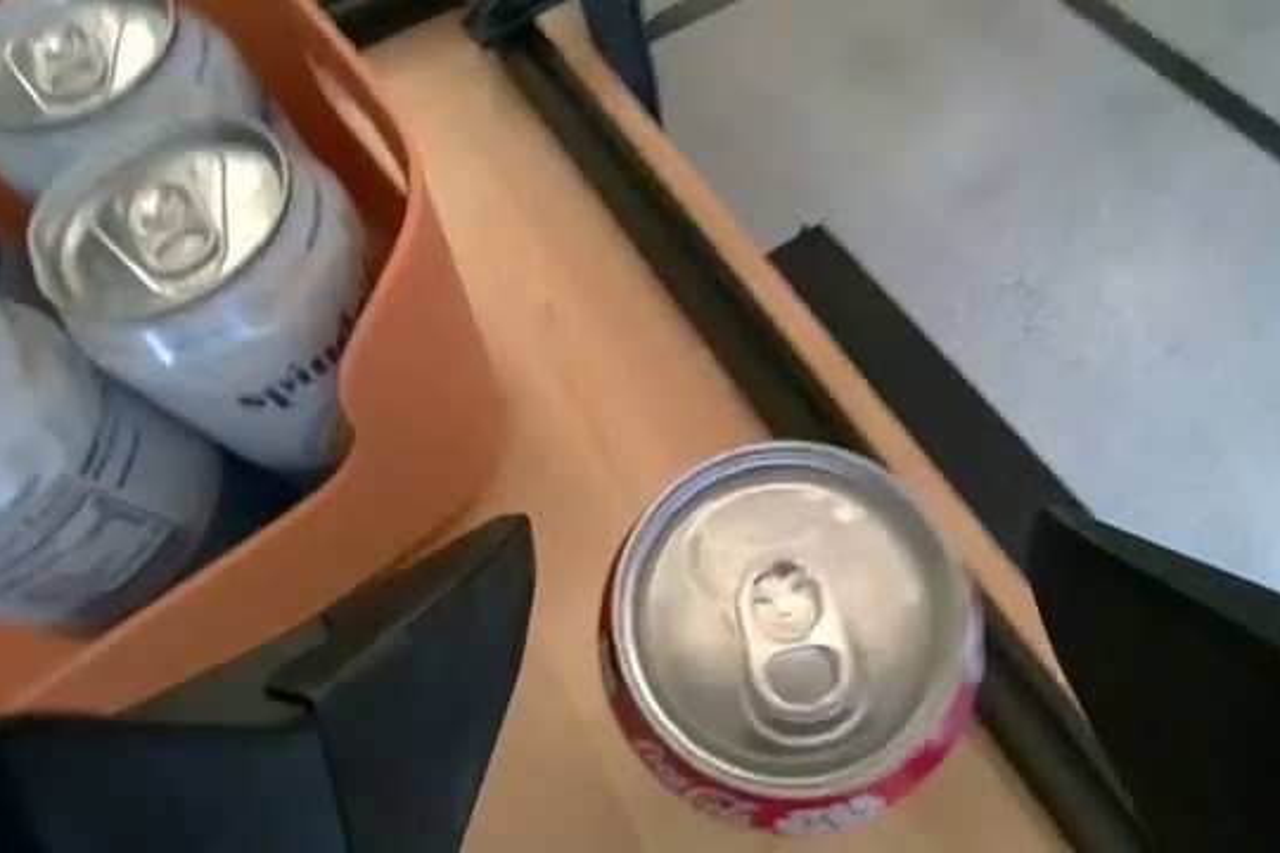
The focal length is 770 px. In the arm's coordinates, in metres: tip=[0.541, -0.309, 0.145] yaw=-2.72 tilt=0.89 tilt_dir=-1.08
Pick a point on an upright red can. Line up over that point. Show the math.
Upright red can: at (792, 640)
Spot straight below the gripper: (790, 588)
Error right in the image ≈ 0.000 m
Error up in the image ≈ -0.008 m
Image right, in the arm's axes = (cos(yaw), sin(yaw)) = (cos(-2.72), sin(-2.72)) = (-0.912, -0.409)
Image up, in the arm's axes = (-sin(yaw), cos(yaw)) = (0.409, -0.912)
Move = error right * image right + error up * image up = 0.000 * (-0.912, -0.409) + (-0.008) * (0.409, -0.912) = (-0.003, 0.007) m
Goal = tip + move = (0.541, -0.309) + (-0.003, 0.007) = (0.538, -0.302) m
Length of the move = sqrt((-0.003)^2 + 0.007^2) = 0.008 m
Lined up already (within 0.02 m)? 0.008 < 0.02, so yes
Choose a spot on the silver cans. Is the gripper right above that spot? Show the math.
Silver cans: at (183, 264)
Spot straight below the gripper: (790, 588)
Error right in the image ≈ -0.122 m
Error up in the image ≈ 0.070 m
Image right, in the arm's axes = (cos(yaw), sin(yaw)) = (cos(-2.72), sin(-2.72)) = (-0.912, -0.409)
Image up, in the arm's axes = (-sin(yaw), cos(yaw)) = (0.409, -0.912)
Move = error right * image right + error up * image up = -0.122 * (-0.912, -0.409) + 0.070 * (0.409, -0.912) = (0.140, -0.014) m
Goal = tip + move = (0.541, -0.309) + (0.140, -0.014) = (0.681, -0.323) m
Length of the move = sqrt(0.140^2 + (-0.014)^2) = 0.141 m
Lined up (within 0.02 m)? 0.141 >= 0.02, so no
